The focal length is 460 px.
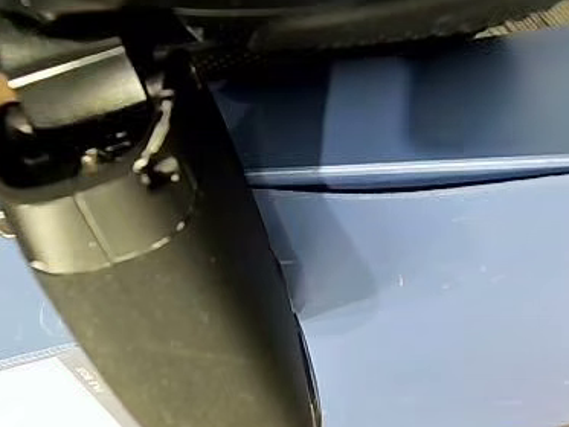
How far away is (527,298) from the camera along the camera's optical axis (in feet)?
0.34

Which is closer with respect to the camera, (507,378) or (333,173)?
(333,173)

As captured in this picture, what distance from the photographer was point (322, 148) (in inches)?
3.24

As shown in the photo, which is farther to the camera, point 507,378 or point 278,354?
point 507,378

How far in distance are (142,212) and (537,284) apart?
0.281 feet

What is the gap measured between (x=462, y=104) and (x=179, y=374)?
0.07m

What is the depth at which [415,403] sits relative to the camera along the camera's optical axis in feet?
0.45

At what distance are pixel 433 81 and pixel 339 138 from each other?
23 millimetres

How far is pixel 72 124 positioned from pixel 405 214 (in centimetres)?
5.8

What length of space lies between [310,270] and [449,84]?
0.149 feet

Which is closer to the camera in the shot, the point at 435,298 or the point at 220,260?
the point at 220,260

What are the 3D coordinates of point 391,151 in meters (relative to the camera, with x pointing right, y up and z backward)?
(0.019, 0.011, -0.081)

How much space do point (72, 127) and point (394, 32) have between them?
0.05 m

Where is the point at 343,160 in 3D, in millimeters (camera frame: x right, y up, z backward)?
(10, 9, -81)

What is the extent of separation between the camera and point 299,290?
10.0 centimetres

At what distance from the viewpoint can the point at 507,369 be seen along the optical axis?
126 mm

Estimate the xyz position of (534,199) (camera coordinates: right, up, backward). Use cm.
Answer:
(4.4, 0.3, -8.4)

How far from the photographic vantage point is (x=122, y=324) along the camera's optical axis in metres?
0.07

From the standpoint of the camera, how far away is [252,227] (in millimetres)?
70

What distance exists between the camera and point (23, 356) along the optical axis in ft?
0.35

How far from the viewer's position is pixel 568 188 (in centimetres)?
8.3
